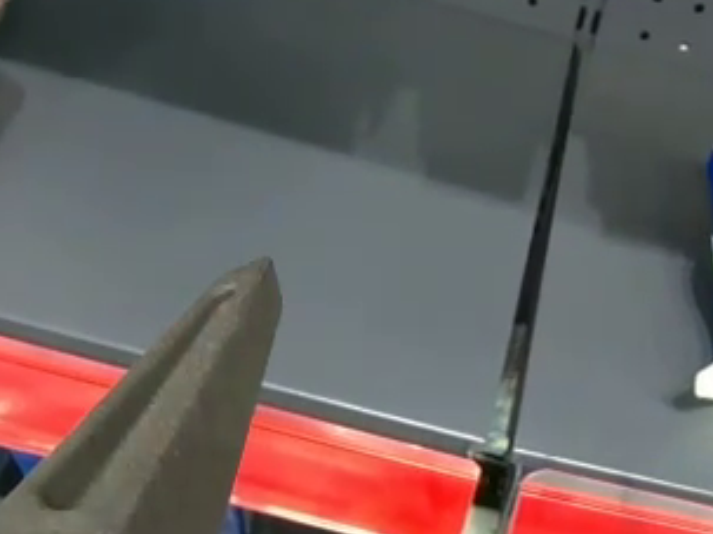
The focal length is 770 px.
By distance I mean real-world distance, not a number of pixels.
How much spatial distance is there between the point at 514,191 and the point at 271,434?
164 mm

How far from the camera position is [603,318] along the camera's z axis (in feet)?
1.031

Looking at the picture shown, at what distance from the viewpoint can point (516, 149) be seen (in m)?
0.383

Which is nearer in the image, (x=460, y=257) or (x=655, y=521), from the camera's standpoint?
(x=655, y=521)

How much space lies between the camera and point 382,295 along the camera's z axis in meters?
0.318

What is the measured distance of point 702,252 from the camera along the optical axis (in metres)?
0.343

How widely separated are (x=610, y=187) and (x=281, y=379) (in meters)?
0.191

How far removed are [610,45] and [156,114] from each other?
0.260 meters

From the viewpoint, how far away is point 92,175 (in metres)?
0.352

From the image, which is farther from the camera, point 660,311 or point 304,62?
point 304,62

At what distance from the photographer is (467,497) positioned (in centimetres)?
27.0

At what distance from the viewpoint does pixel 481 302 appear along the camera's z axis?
317 mm

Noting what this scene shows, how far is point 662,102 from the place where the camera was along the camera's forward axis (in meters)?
0.419

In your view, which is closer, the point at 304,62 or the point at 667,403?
the point at 667,403

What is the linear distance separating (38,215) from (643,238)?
258 millimetres

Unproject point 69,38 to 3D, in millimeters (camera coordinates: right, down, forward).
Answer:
(-134, -109, 410)

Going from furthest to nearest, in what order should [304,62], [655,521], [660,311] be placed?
[304,62] → [660,311] → [655,521]

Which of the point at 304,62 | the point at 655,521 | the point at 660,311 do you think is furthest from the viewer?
the point at 304,62

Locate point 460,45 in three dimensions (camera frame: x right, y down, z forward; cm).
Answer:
(6.0, -12.5, 43.8)

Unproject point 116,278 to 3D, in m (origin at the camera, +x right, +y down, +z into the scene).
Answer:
(-0.089, 0.005, 0.316)

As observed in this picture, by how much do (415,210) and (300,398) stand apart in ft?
0.358

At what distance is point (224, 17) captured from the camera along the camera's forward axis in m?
0.436

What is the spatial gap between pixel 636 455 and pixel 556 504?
0.037 metres
